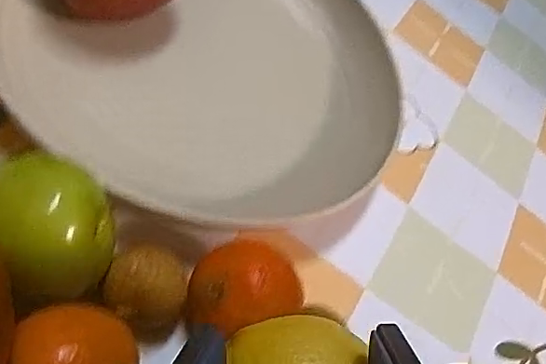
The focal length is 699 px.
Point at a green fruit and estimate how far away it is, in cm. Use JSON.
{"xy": [43, 238], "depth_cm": 18.7}
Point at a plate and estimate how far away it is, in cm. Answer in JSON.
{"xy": [215, 71], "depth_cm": 30.4}
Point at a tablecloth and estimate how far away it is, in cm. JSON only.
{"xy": [495, 201], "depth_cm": 35.4}
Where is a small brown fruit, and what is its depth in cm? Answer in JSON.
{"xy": [145, 289], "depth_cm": 21.3}
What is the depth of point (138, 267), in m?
0.214
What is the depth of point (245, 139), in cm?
29.2
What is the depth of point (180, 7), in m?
0.314
